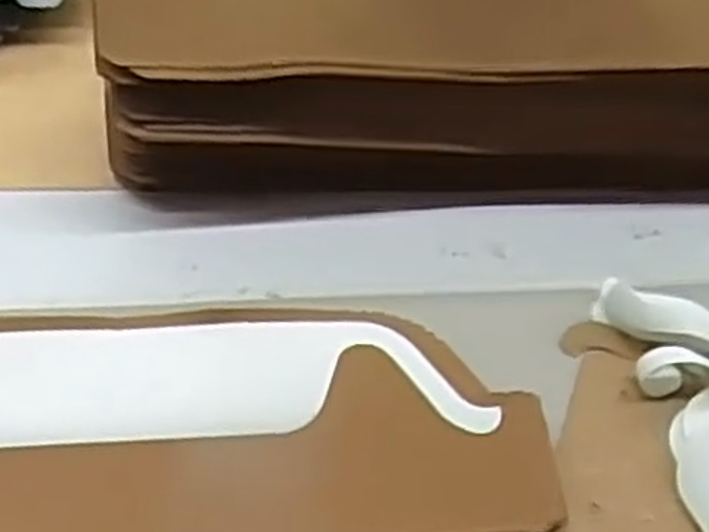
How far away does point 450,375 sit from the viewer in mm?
512

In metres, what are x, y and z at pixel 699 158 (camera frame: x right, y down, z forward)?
(0.211, -0.063, 0.632)

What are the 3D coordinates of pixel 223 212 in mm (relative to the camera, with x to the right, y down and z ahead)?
(-80, -31, 606)

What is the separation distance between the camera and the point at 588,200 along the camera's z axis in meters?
0.63

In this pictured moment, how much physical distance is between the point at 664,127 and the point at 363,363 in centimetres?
24.6

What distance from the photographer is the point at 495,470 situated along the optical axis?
0.49 metres

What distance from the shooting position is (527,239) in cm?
61.1

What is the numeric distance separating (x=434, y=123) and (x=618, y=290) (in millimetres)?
142

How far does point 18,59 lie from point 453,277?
328 millimetres

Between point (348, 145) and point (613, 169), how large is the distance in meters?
0.16

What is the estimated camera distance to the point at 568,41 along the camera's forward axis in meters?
0.59

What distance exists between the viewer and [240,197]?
1.987ft

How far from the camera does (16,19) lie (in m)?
0.67

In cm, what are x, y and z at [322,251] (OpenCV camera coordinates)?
(-1.9, -0.7, 58.8)

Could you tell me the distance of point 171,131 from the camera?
22.42 inches

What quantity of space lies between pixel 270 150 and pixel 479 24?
13.8 centimetres

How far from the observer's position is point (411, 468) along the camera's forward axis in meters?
0.49

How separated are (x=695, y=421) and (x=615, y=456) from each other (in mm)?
48
